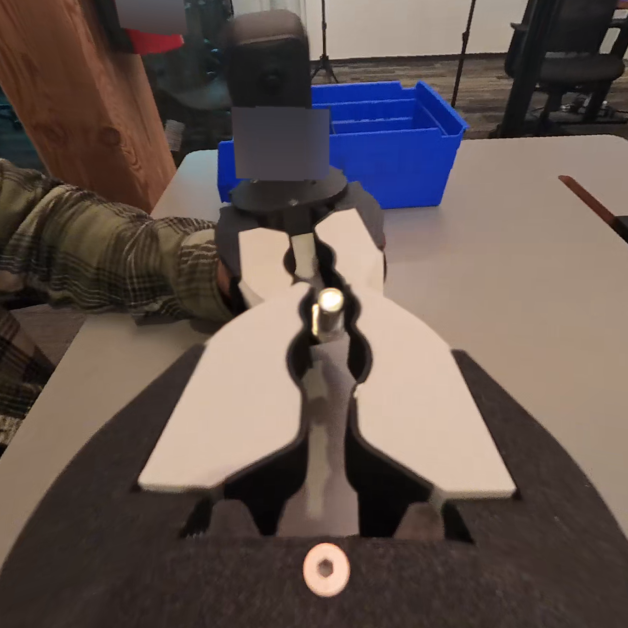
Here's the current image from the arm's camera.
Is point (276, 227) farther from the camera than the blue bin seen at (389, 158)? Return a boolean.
False
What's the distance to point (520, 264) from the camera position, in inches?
15.5 inches
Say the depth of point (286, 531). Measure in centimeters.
22.5 centimeters
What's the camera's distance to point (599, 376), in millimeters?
288 millimeters
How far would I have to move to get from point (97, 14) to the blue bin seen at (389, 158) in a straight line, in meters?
0.541 meters
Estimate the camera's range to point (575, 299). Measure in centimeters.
35.1 centimeters
